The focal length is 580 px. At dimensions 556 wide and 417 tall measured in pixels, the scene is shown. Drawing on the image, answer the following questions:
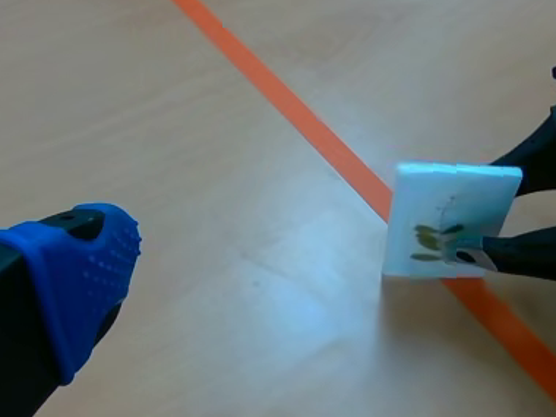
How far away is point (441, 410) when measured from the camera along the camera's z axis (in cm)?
29.1

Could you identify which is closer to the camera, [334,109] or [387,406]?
[387,406]

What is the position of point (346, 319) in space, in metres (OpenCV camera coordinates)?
(0.039, 0.062, 0.322)

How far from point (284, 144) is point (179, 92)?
0.310ft

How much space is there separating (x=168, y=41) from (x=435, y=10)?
22.6 centimetres

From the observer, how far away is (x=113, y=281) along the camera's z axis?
108 mm

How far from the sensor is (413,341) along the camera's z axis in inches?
12.31

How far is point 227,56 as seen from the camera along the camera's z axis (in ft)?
1.50

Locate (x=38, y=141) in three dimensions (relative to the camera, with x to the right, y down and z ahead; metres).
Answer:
(-0.165, -0.047, 0.411)

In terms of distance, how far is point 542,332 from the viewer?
0.31 m

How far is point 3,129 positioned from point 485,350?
13.88 inches

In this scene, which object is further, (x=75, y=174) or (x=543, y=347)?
(x=75, y=174)

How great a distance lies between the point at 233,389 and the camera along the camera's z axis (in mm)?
303

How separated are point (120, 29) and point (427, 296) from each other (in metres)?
0.33

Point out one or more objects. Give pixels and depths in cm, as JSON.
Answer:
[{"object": "card", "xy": [448, 218], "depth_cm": 29.2}]

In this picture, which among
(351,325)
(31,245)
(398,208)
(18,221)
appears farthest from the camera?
(18,221)

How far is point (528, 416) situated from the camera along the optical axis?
286mm

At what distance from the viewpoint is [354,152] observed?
39.4 cm
